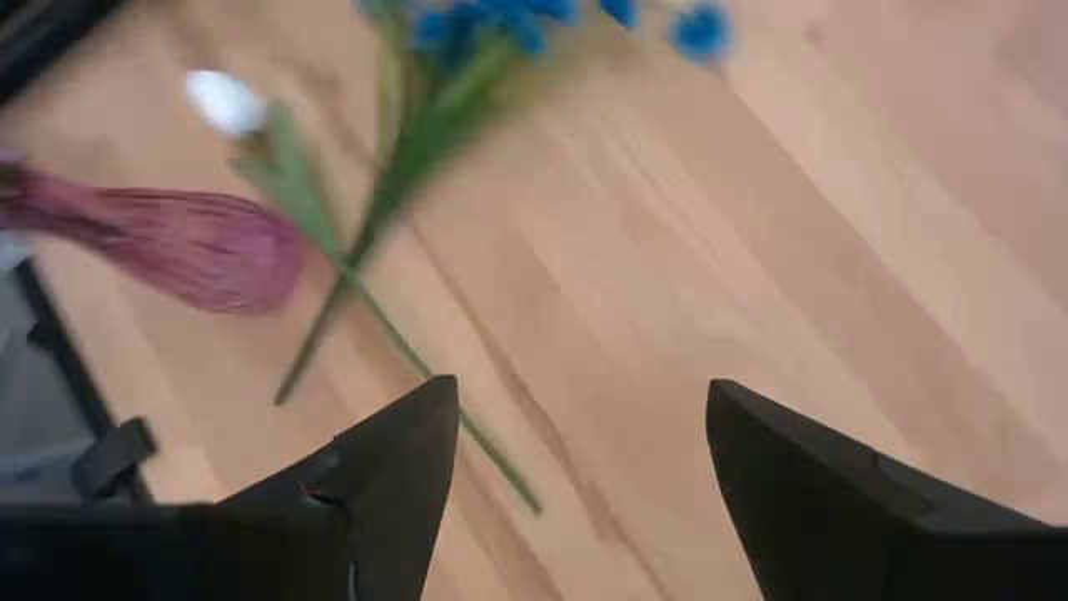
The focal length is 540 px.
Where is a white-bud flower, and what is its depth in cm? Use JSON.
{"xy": [227, 102], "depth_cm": 31.0}
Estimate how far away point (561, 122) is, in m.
0.31
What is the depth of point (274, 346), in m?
0.32
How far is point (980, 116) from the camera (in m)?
0.27
